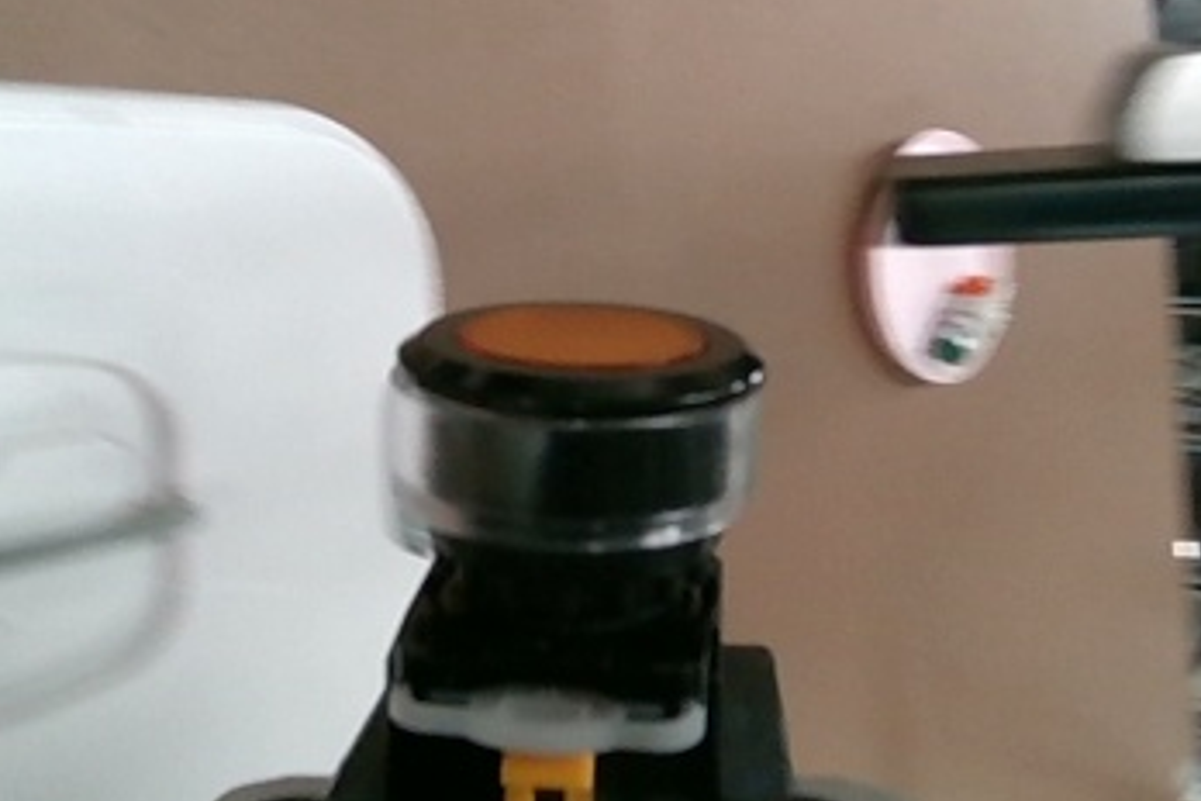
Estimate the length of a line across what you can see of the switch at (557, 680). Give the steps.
Real span ≈ 2.8 cm
Edge pixels: (392, 670), (713, 691)
Span in the image = √((713 − 392)² + (691 − 670)²) = 322 px
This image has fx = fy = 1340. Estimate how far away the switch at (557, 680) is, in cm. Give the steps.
Depth = focal length × real span / span in the image = 1340 × 2.8 / 322 = 11.7 cm
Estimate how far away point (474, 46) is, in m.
0.67
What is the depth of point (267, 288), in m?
0.41
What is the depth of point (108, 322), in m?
0.37
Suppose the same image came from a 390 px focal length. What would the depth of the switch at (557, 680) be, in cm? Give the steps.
Depth = focal length × real span / span in the image = 390 × 2.8 / 322 = 3.4 cm
